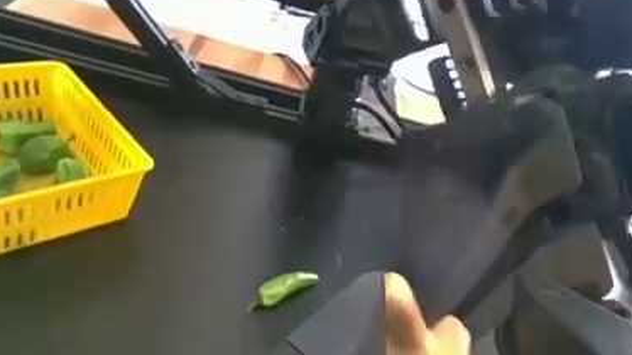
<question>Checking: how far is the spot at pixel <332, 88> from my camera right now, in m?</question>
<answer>0.575 meters</answer>
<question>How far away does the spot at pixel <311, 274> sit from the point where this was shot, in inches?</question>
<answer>16.8 inches</answer>
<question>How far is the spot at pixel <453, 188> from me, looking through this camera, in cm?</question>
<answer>16.7 centimeters</answer>
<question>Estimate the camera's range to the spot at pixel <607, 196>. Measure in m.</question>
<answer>0.175 meters</answer>
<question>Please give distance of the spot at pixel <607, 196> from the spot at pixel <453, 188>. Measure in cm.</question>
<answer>5.8 centimeters</answer>
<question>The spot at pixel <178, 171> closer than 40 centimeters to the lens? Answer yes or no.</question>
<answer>No</answer>
